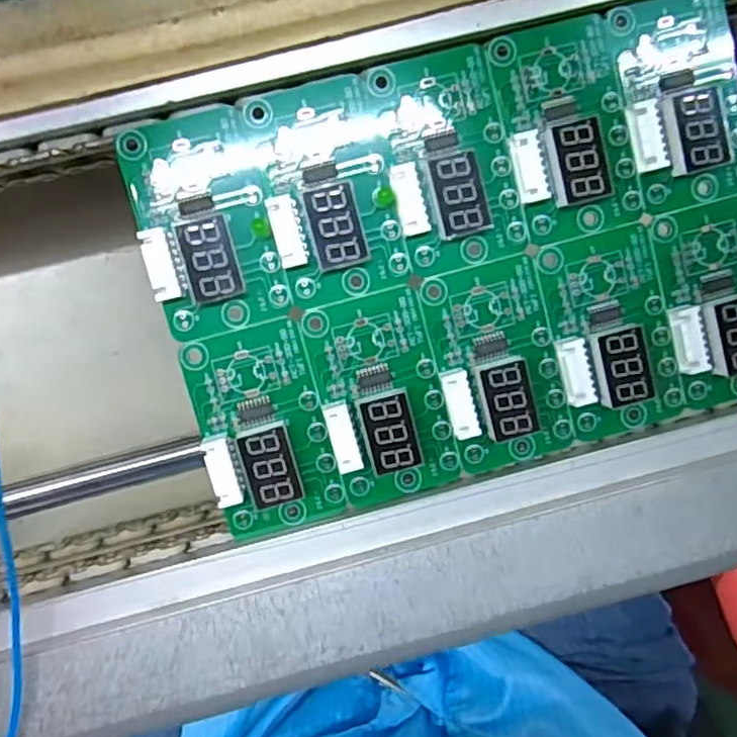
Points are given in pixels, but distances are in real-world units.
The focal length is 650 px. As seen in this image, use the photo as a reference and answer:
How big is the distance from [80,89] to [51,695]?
16.9 cm

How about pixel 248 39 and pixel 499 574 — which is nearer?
pixel 248 39

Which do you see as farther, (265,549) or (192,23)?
(265,549)

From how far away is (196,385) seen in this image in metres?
0.192

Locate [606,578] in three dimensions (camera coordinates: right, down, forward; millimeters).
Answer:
(71, 63, 200)

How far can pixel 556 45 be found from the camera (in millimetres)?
188

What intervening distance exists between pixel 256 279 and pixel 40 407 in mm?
161

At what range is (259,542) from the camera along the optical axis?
20.0cm

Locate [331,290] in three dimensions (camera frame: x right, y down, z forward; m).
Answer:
(-0.011, -0.023, 0.192)

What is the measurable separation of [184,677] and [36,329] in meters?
0.173

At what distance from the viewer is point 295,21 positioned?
169 millimetres

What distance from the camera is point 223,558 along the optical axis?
19.9cm

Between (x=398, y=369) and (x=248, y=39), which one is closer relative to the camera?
(x=248, y=39)

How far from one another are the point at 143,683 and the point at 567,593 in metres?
0.127

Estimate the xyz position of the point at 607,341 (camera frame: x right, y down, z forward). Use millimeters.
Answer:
(71, -9, 196)

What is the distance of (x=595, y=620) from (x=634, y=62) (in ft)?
0.963

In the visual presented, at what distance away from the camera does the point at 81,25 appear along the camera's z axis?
6.43 inches

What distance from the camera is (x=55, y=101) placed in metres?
0.170

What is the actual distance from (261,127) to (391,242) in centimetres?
5.0

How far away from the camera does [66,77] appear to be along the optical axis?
0.168 meters

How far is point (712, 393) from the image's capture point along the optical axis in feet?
0.680
